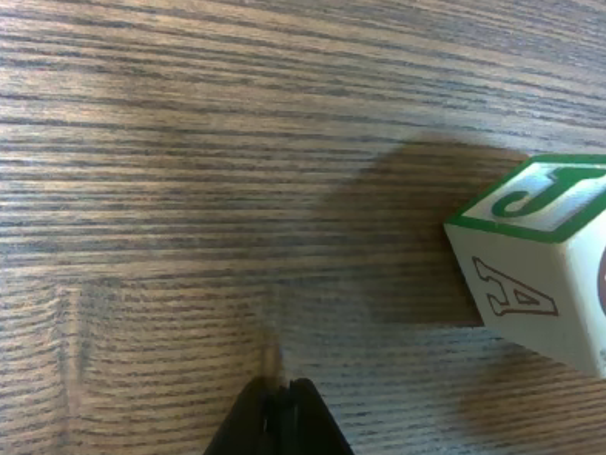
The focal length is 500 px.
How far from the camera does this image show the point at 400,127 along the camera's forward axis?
0.102 metres

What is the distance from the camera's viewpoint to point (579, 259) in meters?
0.084

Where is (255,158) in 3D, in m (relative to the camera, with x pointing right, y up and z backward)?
(-0.009, 0.013, -0.091)

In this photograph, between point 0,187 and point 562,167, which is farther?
point 562,167

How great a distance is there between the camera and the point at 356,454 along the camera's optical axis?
0.361 ft

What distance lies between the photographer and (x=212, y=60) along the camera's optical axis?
0.085 meters

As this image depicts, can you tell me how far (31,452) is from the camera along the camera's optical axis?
83 mm

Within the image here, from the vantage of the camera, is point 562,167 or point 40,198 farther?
point 562,167

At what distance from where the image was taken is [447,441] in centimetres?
12.1

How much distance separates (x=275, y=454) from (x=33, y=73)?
68 mm

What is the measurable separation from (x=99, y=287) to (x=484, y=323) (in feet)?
0.275

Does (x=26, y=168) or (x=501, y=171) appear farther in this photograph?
(x=501, y=171)

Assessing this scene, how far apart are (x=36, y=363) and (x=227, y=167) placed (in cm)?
4.6

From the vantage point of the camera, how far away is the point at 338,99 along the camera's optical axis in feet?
0.313

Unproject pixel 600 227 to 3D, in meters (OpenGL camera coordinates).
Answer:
(0.049, 0.000, -0.085)

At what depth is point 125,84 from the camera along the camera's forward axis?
0.262 feet

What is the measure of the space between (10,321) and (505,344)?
107 millimetres

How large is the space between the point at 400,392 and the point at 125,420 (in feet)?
0.192

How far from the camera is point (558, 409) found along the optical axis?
0.443 feet

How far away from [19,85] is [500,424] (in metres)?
0.128

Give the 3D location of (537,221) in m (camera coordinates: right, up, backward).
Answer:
(0.042, 0.001, -0.092)
